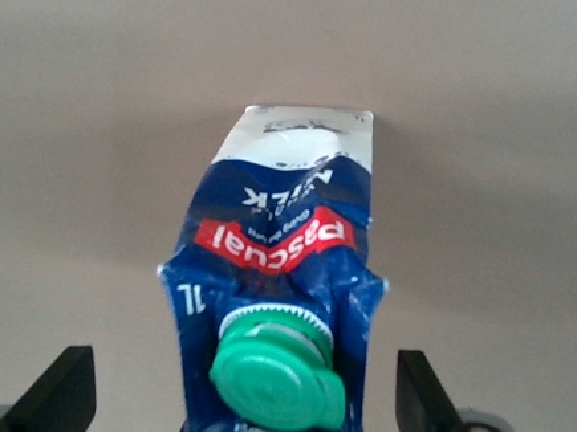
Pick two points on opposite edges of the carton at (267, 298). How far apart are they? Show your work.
True span ≈ 5.5 cm
Edge pixels: (168, 298), (380, 300)
Span in pixels = √((380 - 168)² + (300 - 298)²) = 212 px
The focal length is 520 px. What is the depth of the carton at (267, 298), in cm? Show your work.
Distance from the camera = focal length × true span / span in pixels = 520 × 5.5 / 212 = 13.5 cm
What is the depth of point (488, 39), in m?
0.278
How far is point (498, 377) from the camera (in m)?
0.355
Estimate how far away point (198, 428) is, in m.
0.138
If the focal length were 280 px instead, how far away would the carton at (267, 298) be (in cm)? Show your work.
Distance from the camera = focal length × true span / span in pixels = 280 × 5.5 / 212 = 7.3 cm
